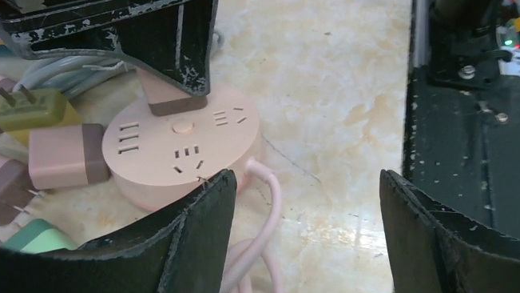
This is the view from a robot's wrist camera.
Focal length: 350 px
**To narrow the gripper's gap from the yellow plug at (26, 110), is a move to the left or to the right needed?**
left

**If the gripper were moved 40 millimetres forward, would its fingertips pass beyond the yellow plug?**
no

